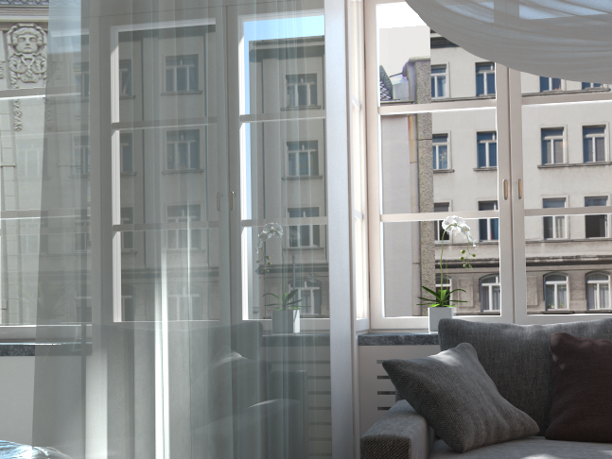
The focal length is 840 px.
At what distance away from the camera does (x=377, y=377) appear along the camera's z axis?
379 cm

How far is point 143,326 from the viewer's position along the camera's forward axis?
4.89 feet

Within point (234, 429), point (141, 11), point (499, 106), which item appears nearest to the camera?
point (141, 11)

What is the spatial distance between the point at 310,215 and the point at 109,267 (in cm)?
153

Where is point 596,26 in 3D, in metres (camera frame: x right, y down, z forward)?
(0.54, -0.38, 1.55)

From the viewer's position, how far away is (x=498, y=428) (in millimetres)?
2877

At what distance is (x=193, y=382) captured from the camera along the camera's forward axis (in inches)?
67.6

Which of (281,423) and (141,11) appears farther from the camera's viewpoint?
(281,423)

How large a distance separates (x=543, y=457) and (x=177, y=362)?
1.48 metres

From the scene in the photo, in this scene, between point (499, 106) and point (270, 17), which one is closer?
point (270, 17)

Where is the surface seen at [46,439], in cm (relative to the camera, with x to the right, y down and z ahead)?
(-36, 29, 116)

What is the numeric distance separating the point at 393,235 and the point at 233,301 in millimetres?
60190

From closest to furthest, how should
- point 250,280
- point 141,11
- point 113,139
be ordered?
point 113,139, point 141,11, point 250,280

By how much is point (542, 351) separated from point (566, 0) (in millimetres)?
2004

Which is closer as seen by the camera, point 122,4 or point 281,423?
point 122,4

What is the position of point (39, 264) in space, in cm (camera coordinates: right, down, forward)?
(-37, 5, 117)

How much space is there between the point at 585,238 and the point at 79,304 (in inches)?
2296

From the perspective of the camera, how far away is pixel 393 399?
3660 millimetres

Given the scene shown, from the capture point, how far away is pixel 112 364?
4.48 ft

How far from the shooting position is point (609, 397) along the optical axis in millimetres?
2937

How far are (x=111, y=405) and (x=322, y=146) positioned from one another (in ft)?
6.13

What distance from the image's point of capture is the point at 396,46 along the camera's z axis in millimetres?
62066

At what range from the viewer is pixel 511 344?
3245 mm
